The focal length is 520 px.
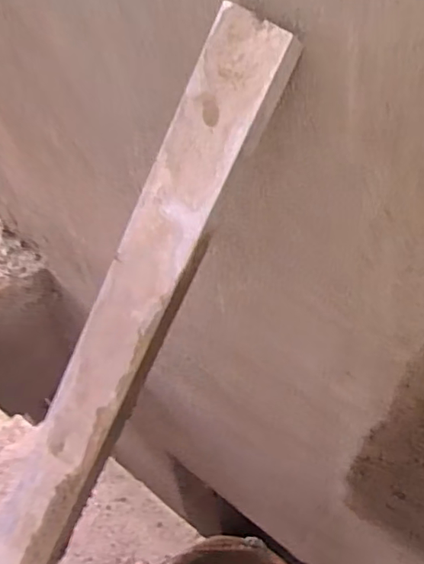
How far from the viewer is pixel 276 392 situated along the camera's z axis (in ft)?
2.869

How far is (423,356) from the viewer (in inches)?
21.72

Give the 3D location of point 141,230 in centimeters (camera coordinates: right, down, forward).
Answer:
(-6.1, -4.9, 51.8)

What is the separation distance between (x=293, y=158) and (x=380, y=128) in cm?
11.5

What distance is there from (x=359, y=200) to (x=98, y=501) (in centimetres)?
65.0

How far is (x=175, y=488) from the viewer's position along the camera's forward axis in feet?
5.582

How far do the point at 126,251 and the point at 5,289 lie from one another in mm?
872

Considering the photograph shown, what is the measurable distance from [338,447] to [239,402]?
263mm

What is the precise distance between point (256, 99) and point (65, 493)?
0.462m

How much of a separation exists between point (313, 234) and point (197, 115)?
188mm

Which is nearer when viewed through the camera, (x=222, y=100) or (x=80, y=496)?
(x=222, y=100)

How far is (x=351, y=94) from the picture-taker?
1.435 feet

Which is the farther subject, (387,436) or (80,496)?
(387,436)

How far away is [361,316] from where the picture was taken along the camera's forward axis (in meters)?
0.593

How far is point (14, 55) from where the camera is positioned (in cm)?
84.8

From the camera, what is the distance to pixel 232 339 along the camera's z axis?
0.881 metres

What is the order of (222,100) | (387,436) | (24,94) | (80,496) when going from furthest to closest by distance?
(24,94), (387,436), (80,496), (222,100)

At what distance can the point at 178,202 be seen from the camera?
494 mm

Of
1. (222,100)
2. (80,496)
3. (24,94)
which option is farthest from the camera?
(24,94)

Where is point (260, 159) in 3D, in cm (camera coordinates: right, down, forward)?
(5.8, -13.3, 56.4)

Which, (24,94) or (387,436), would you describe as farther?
(24,94)

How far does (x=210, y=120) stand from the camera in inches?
18.50

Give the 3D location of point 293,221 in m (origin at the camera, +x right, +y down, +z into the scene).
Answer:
(0.098, -0.070, 0.588)
